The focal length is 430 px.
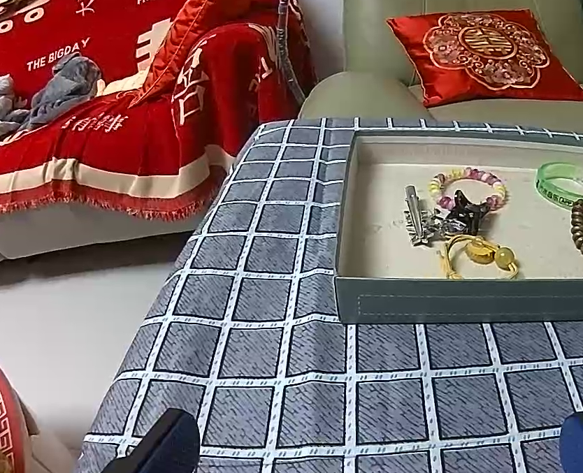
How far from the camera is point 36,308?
3.975 ft

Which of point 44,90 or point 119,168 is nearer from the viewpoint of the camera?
point 119,168

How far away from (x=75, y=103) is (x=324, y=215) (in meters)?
1.225

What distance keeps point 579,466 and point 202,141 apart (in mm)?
922

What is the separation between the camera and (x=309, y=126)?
50.1cm

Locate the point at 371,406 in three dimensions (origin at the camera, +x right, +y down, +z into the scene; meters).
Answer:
(0.038, 0.083, 0.197)

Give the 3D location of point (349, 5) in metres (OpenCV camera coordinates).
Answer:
(0.143, -0.705, 1.168)

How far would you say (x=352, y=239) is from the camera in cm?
30.5

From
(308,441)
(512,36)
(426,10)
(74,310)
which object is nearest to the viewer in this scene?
(308,441)

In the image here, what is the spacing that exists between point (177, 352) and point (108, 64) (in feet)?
4.845

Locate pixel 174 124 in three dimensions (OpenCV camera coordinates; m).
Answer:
(-0.265, -0.250, 0.915)

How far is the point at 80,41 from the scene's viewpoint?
1376 mm

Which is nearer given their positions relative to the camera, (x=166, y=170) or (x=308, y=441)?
(x=308, y=441)

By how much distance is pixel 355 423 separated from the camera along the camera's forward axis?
0.623 ft

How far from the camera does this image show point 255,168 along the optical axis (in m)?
0.423

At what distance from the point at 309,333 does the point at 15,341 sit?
1.250 meters

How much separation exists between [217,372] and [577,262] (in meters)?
0.249

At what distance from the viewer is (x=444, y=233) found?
0.290 metres

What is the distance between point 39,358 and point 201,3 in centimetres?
101.1

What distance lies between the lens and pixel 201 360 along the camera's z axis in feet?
0.784

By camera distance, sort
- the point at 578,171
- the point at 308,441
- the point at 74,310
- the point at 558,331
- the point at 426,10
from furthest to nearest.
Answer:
the point at 74,310 → the point at 426,10 → the point at 578,171 → the point at 558,331 → the point at 308,441

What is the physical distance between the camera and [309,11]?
4.978 ft

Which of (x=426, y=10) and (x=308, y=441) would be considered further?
(x=426, y=10)
